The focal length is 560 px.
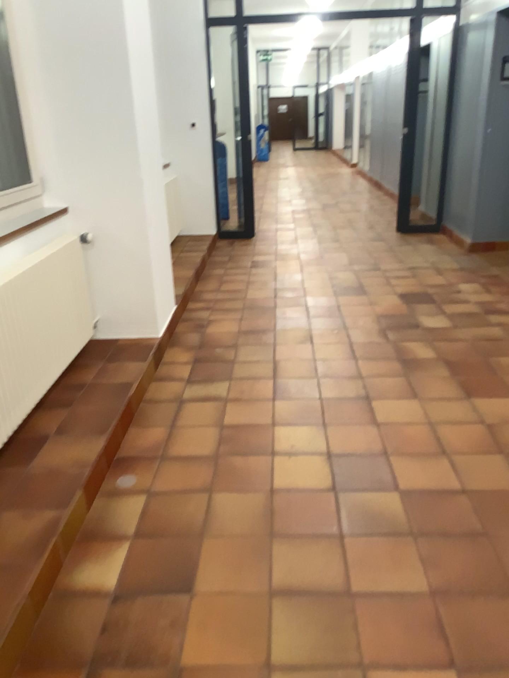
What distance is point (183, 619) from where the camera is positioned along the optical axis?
1.67m

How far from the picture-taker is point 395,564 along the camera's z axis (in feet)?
6.07

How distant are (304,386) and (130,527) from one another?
4.33ft

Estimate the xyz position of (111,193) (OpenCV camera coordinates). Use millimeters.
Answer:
(-819, -797, 3229)

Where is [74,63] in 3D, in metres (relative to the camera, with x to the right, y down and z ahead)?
(-0.95, -1.43, 2.98)

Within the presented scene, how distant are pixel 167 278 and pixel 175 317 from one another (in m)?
0.58

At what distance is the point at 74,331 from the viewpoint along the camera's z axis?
3.08 meters

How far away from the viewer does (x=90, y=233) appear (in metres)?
3.33

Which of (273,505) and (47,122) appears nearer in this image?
(273,505)

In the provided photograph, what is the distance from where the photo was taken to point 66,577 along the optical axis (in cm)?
184

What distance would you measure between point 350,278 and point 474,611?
3496 mm

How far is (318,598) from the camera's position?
1.73 m

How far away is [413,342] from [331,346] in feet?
1.75

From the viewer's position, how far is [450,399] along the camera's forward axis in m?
2.87

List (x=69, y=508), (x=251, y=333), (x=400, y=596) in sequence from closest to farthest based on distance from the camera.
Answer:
(x=400, y=596) → (x=69, y=508) → (x=251, y=333)

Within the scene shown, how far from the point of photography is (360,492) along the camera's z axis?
2.20m

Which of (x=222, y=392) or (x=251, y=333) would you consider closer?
(x=222, y=392)

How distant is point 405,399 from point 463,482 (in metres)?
0.70

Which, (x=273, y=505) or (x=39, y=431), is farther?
(x=39, y=431)

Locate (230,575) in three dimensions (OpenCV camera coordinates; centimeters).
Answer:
(-7, 80, 183)

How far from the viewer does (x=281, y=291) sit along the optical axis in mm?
4648

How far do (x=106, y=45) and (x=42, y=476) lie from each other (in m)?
2.22

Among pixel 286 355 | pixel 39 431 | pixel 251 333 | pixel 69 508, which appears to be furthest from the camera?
pixel 251 333
